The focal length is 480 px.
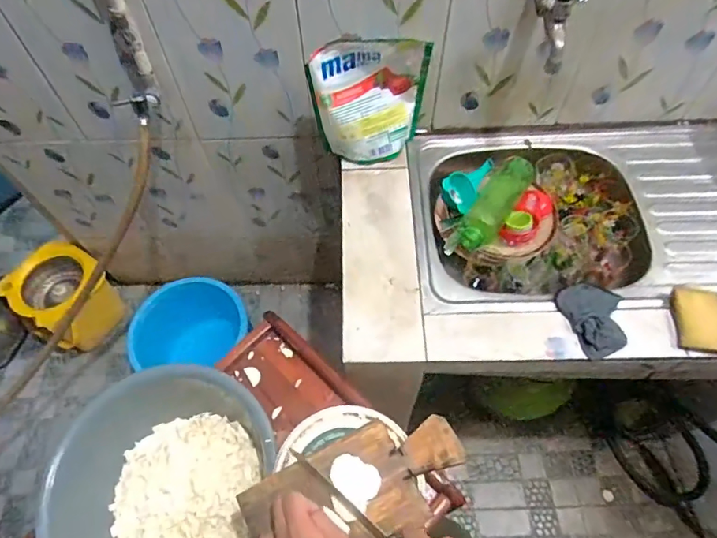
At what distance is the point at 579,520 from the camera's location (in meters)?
1.25

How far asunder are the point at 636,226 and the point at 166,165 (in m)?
0.97

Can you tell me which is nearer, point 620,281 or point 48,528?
point 48,528

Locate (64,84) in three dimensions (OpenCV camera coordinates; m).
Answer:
(-0.569, -0.356, 0.901)

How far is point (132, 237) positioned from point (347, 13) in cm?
97.3

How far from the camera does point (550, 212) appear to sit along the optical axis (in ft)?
3.02

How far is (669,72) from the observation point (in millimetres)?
886

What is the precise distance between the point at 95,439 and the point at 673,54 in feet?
3.67

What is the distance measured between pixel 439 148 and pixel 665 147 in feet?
1.45

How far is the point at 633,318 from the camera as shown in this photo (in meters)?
0.78

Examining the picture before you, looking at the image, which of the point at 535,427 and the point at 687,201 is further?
the point at 535,427

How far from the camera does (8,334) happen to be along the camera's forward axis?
140.8cm

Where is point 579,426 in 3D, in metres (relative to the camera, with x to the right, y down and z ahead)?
(0.605, 0.433, 1.349)

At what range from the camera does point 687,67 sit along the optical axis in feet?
2.86

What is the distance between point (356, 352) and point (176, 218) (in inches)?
31.40

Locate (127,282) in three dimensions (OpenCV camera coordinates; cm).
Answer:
(-73.7, 4.2, 149.3)

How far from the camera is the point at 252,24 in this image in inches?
30.89

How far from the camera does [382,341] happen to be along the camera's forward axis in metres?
0.78

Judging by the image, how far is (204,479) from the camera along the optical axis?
2.215ft

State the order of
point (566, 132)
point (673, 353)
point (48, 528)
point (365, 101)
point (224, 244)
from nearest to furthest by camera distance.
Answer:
point (48, 528)
point (673, 353)
point (365, 101)
point (566, 132)
point (224, 244)

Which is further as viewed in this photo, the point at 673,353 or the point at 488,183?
the point at 488,183

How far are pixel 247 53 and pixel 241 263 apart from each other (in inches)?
30.42

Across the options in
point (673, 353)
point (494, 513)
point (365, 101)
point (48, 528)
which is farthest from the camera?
point (494, 513)
